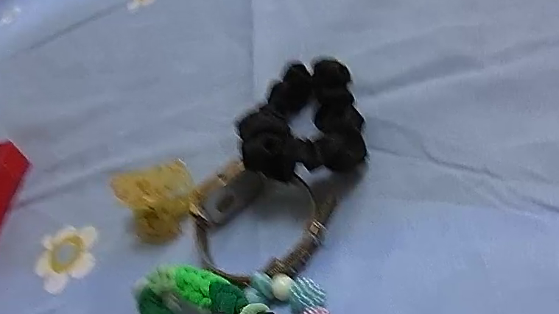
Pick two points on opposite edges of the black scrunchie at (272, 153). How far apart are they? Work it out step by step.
True size ~ 5.6 cm
Edge pixels: (238, 130), (356, 111)
Size in pixels = sqrt((356 - 238)**2 + (130 - 111)**2) = 120 px
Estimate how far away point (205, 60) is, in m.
0.306
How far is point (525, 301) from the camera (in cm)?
13.6
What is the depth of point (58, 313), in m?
0.224
